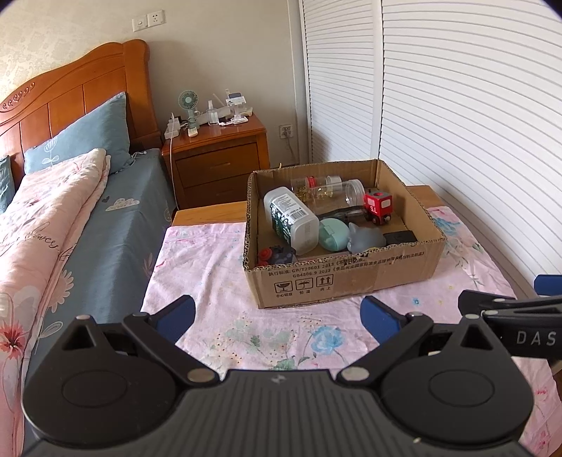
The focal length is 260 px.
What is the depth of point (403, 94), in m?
0.60
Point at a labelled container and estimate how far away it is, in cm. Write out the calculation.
Location: (292, 220)
Opposite edges: (265, 194), (317, 245)
Apparent size = √((317 - 265)² + (245 - 194)²) = 73 px
Real size ≈ 10.3 cm
Depth = focal length · real size / apparent size = 260 · 10.3 / 73 = 36.7 cm
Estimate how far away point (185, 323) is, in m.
0.12
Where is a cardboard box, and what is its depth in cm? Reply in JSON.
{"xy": [351, 278], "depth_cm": 30.0}
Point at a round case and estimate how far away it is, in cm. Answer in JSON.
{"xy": [332, 235], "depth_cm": 36.4}
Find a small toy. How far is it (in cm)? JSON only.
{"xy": [276, 255], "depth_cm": 33.2}
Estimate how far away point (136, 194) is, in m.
0.81
